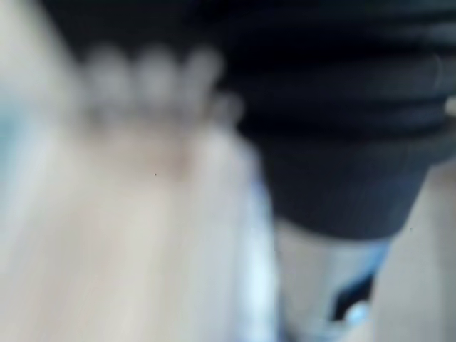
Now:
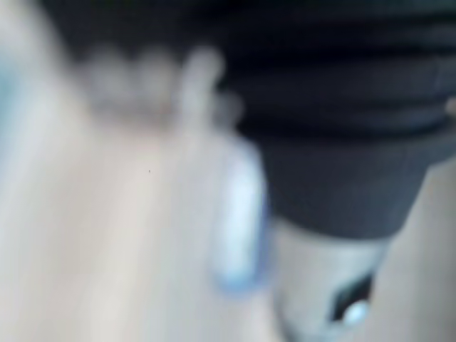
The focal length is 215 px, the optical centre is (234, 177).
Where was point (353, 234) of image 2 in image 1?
on the gripper
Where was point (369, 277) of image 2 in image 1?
on the gripper
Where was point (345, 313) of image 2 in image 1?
on the gripper
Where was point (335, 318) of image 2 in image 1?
on the gripper
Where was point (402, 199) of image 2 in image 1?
on the gripper
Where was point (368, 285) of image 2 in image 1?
on the gripper
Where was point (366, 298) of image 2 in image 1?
on the gripper
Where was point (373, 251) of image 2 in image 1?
on the gripper
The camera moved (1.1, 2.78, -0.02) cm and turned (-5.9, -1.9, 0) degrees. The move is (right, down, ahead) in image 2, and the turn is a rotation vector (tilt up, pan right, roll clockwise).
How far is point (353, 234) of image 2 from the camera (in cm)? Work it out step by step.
Same point in image 1: it moves with the camera, so can't triangulate
Depth by eye ≈ 7.4 cm
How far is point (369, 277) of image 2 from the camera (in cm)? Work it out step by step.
Same point in image 1: it moves with the camera, so can't triangulate
Depth by eye ≈ 8.8 cm
